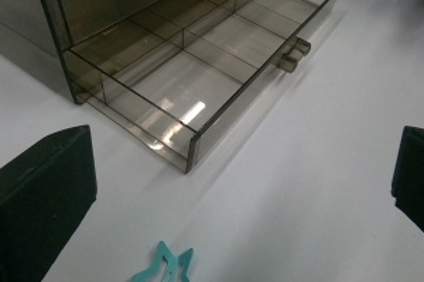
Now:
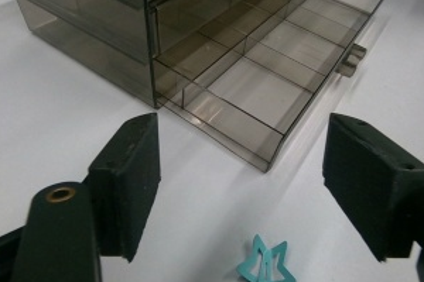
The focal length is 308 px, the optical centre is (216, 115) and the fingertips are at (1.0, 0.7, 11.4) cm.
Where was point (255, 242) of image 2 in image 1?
[159, 249]
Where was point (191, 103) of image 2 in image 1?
[114, 99]
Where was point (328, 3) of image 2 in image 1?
out of view
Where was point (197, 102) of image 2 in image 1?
[119, 98]
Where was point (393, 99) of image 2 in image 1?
[337, 96]
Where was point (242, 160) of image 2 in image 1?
[163, 159]
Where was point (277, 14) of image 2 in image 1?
[224, 7]
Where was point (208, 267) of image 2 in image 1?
[102, 275]
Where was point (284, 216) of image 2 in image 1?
[199, 220]
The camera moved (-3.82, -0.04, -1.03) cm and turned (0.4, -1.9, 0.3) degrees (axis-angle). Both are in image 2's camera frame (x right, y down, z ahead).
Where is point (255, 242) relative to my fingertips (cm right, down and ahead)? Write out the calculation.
In image 1: (159, 249)
Lens distortion: small
Without the rotation = (159, 249) rotated by (-0.4, 1.9, -0.3) degrees = (170, 251)
Shift in x = 170 - 255 = -85 px
Pixels from centre = 170 - 216 = -46 px
Depth = (focal length · move right - pixels from centre · move ahead) / shift = (308 · (-3.82) - (-46) · (-1.03)) / (-85) = (-1176.56 - 47.38) / (-85) = -1223.94 / (-85) = 14.4 cm
Right of the camera = (x - centre x) · depth / focal length = (255 - 216) · 14.4 / 308 = 1.8 cm
Down from the camera = (y - centre y) · depth / focal length = (242 - 115) · 14.4 / 308 = 5.9 cm
From the fingertips = (right, down, depth) - fingertips = (1.8, 5.9, 14.4) - (1.0, 0.7, 11.4) = (0.8, 5.2, 3.0) cm
Would closing now pinch that exact spot? no
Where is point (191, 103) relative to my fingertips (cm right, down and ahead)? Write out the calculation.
In image 1: (114, 99)
Lens distortion: small
Without the rotation = (114, 99) rotated by (-0.4, 1.9, -0.3) degrees = (125, 102)
Shift in x = 125 - 191 = -66 px
Pixels from centre = 125 - 216 = -91 px
Depth = (focal length · move right - pixels from centre · move ahead) / shift = (308 · (-3.82) - (-91) · (-1.03)) / (-66) = (-1176.56 - 93.73) / (-66) = -1270.29 / (-66) = 19.2 cm
Right of the camera = (x - centre x) · depth / focal length = (191 - 216) · 19.2 / 308 = -1.6 cm
Down from the camera = (y - centre y) · depth / focal length = (103 - 115) · 19.2 / 308 = -0.7 cm
From the fingertips = (right, down, depth) - fingertips = (-1.6, -0.7, 19.2) - (1.0, 0.7, 11.4) = (-2.6, -1.4, 7.8) cm
Would closing now pinch that exact spot? no
